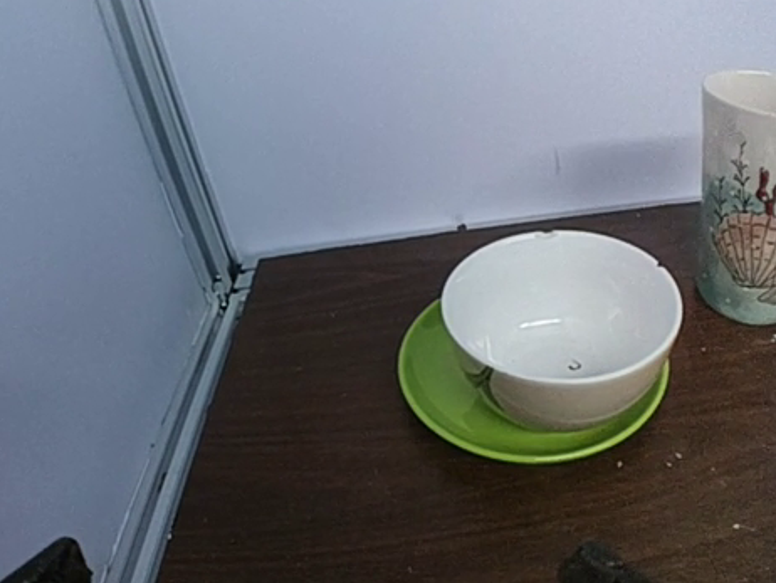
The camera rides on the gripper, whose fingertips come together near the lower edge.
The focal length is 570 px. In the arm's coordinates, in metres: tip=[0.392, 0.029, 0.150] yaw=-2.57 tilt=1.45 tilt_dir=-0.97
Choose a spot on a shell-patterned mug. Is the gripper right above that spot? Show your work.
Shell-patterned mug: pixel (773, 126)
Where the gripper would land: below the image
Offset right in the image: about 0.229 m
Offset up in the image: about 0.174 m
Image right, in the arm's axes = (cos(yaw), sin(yaw)) = (cos(-2.57), sin(-2.57)) = (-0.841, -0.541)
Image up, in the arm's axes = (-sin(yaw), cos(yaw)) = (0.541, -0.841)
Move = offset right * image right + offset up * image up = 0.229 * (-0.841, -0.541) + 0.174 * (0.541, -0.841) = (-0.098, -0.270) m
Target = tip + move = (0.392, 0.029) + (-0.098, -0.270) = (0.294, -0.241) m
Length of the move = sqrt((-0.098)^2 + (-0.270)^2) = 0.287 m
Lined up (within 0.02 m)? 0.287 >= 0.02, so no
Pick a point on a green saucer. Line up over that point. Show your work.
Green saucer: pixel (445, 400)
Where the gripper would land: below the image
Offset right in the image: about 0.037 m
Offset up in the image: about 0.165 m
Image right, in the arm's axes = (cos(yaw), sin(yaw)) = (cos(-2.57), sin(-2.57)) = (-0.841, -0.541)
Image up, in the arm's axes = (-sin(yaw), cos(yaw)) = (0.541, -0.841)
Move = offset right * image right + offset up * image up = 0.037 * (-0.841, -0.541) + 0.165 * (0.541, -0.841) = (0.058, -0.159) m
Target = tip + move = (0.392, 0.029) + (0.058, -0.159) = (0.450, -0.130) m
Length of the move = sqrt(0.058^2 + (-0.159)^2) = 0.169 m
Already lined up (within 0.02 m)? 0.169 >= 0.02, so no
